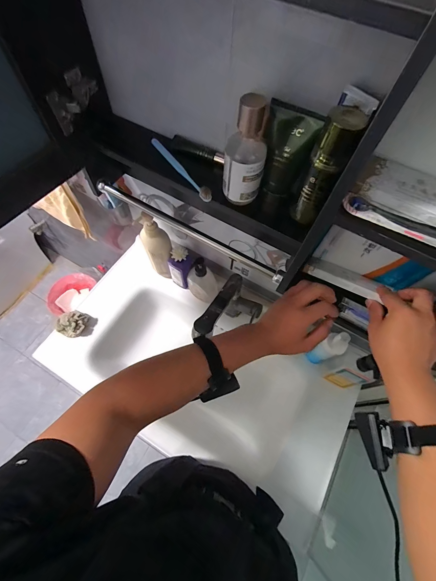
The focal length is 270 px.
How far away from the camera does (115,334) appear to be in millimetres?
783

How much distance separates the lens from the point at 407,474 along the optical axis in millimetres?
315

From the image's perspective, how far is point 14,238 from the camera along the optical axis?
131.6 centimetres

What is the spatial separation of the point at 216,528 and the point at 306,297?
1.089 ft

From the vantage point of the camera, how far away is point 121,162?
576 mm

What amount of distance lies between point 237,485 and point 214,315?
323 millimetres

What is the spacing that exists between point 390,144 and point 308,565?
1.036 metres

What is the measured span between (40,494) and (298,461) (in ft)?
1.872

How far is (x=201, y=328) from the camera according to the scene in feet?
1.807

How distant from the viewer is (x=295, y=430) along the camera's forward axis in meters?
0.670

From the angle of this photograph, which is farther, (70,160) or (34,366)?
(34,366)

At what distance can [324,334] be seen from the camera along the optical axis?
1.381 feet

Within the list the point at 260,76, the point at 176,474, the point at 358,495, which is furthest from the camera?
the point at 358,495

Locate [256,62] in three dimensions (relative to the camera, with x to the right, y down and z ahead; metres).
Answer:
(0.049, -0.286, 0.332)

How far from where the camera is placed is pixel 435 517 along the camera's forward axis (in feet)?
0.911

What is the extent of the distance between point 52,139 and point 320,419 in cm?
80.3

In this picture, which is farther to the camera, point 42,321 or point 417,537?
point 42,321

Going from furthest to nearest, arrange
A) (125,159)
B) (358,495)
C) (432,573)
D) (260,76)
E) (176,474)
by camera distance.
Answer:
(358,495), (125,159), (176,474), (260,76), (432,573)

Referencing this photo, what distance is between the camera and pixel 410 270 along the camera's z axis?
1.441 ft

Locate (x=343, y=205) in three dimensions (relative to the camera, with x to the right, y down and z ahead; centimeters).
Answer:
(14.8, -10.1, 31.4)

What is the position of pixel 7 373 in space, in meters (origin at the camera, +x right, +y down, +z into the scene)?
(-1.124, 0.445, 1.424)

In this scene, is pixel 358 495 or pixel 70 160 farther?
pixel 358 495

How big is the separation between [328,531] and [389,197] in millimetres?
921
